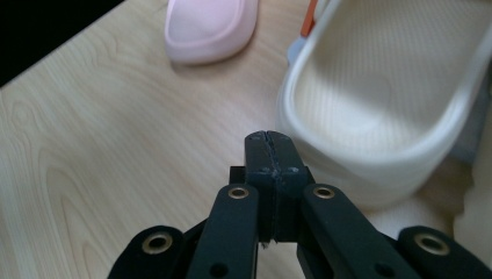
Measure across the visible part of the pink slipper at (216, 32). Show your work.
Actual size ≈ 8.1 cm
Edge pixels: (165, 32), (253, 32)
Apparent size = 253 - 165 = 88 px
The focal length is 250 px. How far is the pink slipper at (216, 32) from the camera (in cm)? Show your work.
Depth = focal length × actual size / apparent size = 250 × 8.1 / 88 = 23.0 cm
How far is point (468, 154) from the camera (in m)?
0.14
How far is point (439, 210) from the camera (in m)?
0.14
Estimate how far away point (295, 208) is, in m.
0.08
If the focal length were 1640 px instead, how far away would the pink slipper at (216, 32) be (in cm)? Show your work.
Depth = focal length × actual size / apparent size = 1640 × 8.1 / 88 = 151.0 cm
